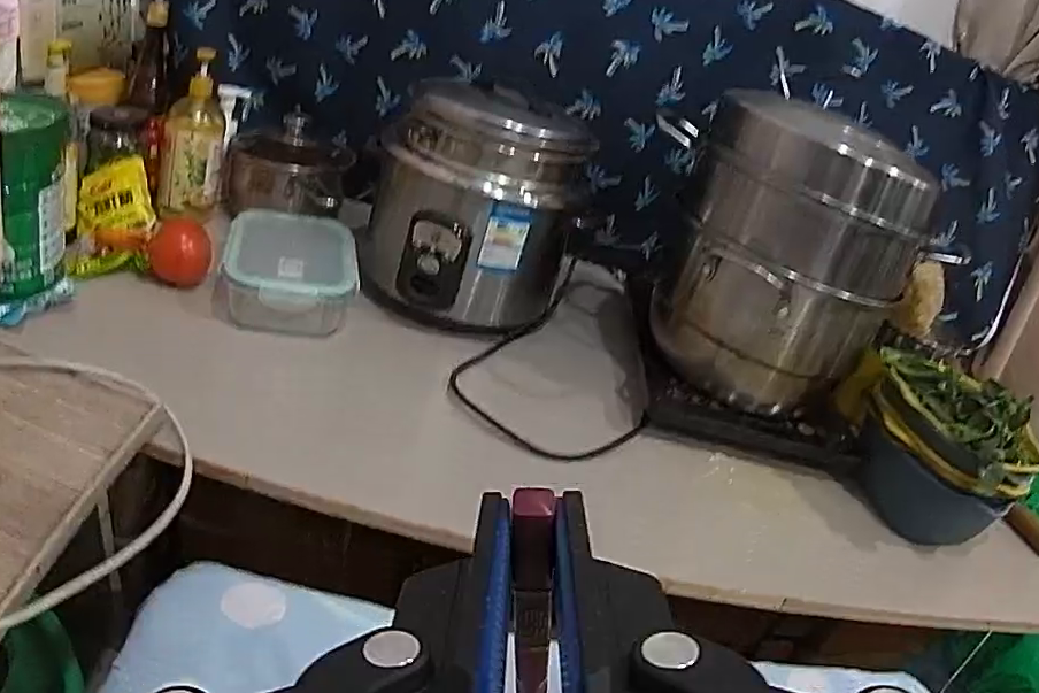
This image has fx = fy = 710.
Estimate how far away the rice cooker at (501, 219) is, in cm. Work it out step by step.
Actual span ≈ 22.5 cm
Edges: (378, 184), (568, 239)
Span in the image = √((568 - 378)² + (239 - 184)²) = 198 px
Depth = focal length × actual span / span in the image = 710 × 22.5 / 198 = 80.7 cm
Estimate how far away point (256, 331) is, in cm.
70.0
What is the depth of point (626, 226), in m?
1.085
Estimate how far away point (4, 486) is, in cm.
37.9
